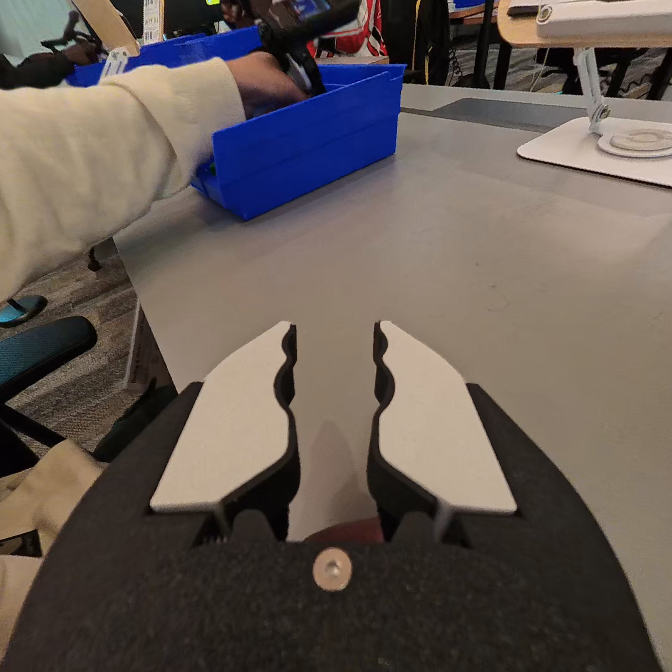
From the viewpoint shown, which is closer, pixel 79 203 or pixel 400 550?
pixel 400 550

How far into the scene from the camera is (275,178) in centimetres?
40.5

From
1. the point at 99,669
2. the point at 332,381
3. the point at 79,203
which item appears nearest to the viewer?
the point at 99,669

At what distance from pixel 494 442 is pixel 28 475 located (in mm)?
418

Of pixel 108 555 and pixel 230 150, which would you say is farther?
pixel 230 150

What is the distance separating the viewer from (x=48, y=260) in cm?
33.0

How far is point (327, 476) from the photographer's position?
176 millimetres

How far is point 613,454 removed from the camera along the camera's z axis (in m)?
0.161

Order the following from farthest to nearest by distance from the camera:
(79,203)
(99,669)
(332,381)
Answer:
1. (79,203)
2. (332,381)
3. (99,669)

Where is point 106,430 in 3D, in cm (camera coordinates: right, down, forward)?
(-82.5, 34.7, 113.3)

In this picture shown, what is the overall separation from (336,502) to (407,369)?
0.106 metres

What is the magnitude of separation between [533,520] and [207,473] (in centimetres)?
6.5

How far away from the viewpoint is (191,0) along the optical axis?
2988mm

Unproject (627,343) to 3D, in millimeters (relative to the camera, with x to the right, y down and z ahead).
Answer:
(189, 6, 206)

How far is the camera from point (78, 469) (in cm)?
29.5

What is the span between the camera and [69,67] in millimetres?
1349

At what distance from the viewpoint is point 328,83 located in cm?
55.4

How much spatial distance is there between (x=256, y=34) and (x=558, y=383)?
3.588 ft

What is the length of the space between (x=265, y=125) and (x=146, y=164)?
13.5 centimetres

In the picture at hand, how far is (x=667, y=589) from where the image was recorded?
0.403 ft

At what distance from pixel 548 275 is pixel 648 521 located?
18.4 centimetres

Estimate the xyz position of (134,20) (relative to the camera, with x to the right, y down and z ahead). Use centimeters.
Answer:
(-170.6, -266.1, 283.0)

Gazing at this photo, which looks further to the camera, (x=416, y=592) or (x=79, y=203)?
(x=79, y=203)
